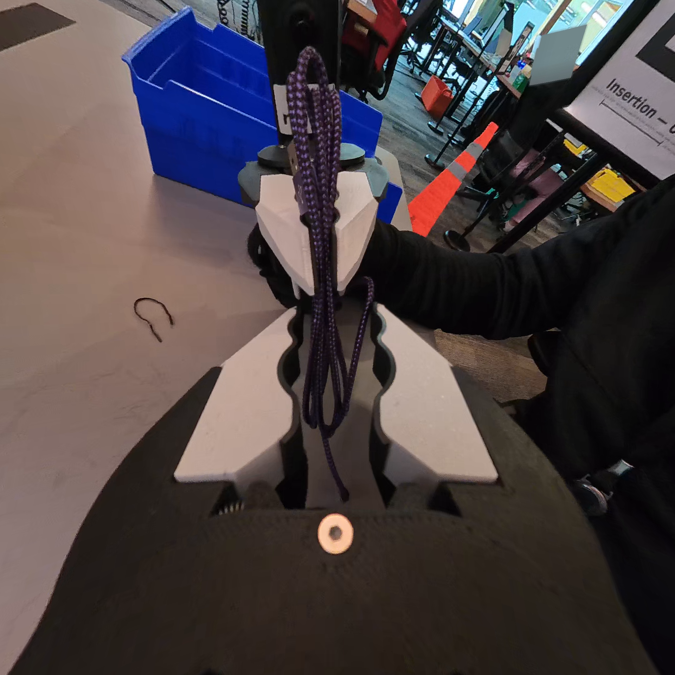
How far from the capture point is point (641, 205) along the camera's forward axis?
0.307 m

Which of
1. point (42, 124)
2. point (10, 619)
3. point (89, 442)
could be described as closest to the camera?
point (10, 619)

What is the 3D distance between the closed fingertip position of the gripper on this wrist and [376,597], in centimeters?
12.2

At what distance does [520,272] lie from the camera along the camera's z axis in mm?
379

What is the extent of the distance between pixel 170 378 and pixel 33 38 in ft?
1.644

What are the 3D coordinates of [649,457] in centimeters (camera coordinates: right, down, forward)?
(24.7, 9.5, 22.5)

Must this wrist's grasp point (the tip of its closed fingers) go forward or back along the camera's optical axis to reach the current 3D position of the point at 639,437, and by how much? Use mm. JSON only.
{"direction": "forward", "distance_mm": 82}

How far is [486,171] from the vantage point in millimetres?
2268

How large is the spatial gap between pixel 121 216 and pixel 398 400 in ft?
1.089

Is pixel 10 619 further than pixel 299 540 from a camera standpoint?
Yes

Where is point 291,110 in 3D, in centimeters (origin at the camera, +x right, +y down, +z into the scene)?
(-1.6, -7.9, 9.9)

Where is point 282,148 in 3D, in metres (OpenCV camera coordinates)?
(-0.039, -0.135, 0.203)

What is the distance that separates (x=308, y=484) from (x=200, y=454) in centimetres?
17.9

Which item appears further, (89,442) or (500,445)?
(89,442)

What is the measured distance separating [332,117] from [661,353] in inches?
13.08

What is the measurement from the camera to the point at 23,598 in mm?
141

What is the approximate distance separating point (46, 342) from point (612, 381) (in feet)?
1.544

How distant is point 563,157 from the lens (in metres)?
1.964

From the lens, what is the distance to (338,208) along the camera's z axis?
0.447 ft

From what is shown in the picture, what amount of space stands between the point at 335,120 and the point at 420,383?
0.102 metres

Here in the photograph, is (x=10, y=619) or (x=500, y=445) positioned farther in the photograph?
(x=10, y=619)

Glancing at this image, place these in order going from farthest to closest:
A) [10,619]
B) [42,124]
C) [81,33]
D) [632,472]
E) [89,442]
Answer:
[81,33] > [42,124] > [632,472] > [89,442] > [10,619]

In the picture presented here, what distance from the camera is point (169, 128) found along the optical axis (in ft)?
0.912

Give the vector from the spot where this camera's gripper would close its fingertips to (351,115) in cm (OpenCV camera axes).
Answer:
(2.1, -32.8, 28.7)

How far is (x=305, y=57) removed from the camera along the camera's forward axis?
9.5 cm

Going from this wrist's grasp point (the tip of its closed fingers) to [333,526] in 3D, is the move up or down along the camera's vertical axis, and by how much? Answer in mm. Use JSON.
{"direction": "down", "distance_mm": 50}

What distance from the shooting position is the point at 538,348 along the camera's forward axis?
1.237 feet
